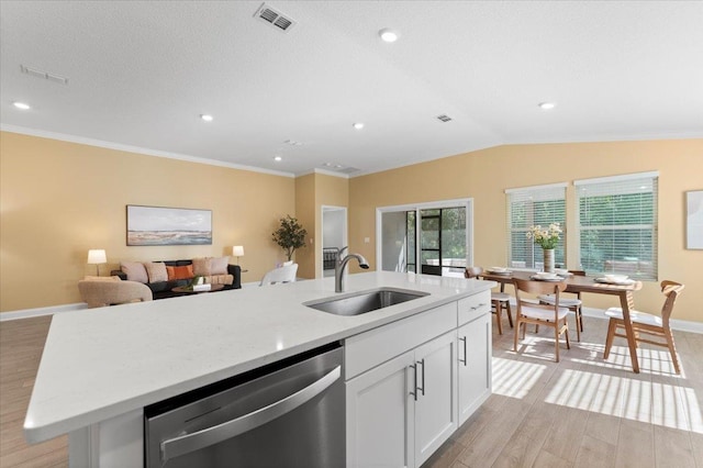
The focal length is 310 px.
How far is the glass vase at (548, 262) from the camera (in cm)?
392.4
